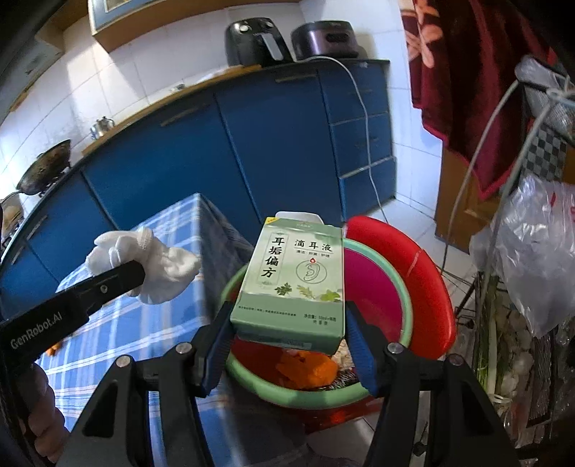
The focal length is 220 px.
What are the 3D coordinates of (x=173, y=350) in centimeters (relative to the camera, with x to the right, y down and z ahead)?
(-4.5, 4.0, 7.2)

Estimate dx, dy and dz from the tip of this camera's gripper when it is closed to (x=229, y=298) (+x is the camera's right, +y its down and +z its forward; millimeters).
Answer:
(-79, 29, 150)

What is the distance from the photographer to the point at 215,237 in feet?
1.334

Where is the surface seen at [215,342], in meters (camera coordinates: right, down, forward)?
(-0.030, 0.039, 0.082)

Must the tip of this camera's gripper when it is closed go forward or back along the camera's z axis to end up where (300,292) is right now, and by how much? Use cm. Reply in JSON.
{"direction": "back", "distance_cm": 1.8}

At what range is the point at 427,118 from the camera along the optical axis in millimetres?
434

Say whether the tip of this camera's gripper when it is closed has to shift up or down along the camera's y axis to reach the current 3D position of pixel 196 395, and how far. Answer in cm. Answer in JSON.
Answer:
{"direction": "down", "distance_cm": 1.7}

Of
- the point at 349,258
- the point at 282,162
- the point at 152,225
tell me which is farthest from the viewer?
the point at 282,162

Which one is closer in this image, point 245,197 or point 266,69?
point 266,69

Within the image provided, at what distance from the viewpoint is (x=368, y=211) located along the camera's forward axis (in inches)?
43.68

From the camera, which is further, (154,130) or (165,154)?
(165,154)

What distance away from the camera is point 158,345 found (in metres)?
0.187

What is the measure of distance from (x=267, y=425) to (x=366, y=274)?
24.9 centimetres

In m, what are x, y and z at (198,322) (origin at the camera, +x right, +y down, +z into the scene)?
(-0.090, 0.074, 0.200)

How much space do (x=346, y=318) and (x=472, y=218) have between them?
2.964 feet

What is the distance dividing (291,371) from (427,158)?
1.025 metres

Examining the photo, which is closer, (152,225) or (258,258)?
(258,258)

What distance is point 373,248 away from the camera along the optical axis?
1.131 feet

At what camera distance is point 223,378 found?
16.6cm

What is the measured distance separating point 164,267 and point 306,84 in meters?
0.762

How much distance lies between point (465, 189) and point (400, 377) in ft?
2.918

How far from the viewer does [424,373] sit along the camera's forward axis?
0.062m

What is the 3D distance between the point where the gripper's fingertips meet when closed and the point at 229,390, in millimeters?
109

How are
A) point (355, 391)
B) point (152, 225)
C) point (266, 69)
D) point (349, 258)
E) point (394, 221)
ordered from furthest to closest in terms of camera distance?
point (394, 221), point (266, 69), point (152, 225), point (349, 258), point (355, 391)

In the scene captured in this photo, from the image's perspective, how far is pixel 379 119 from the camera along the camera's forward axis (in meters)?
0.831

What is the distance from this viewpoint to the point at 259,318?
3.99 inches

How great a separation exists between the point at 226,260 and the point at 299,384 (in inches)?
11.15
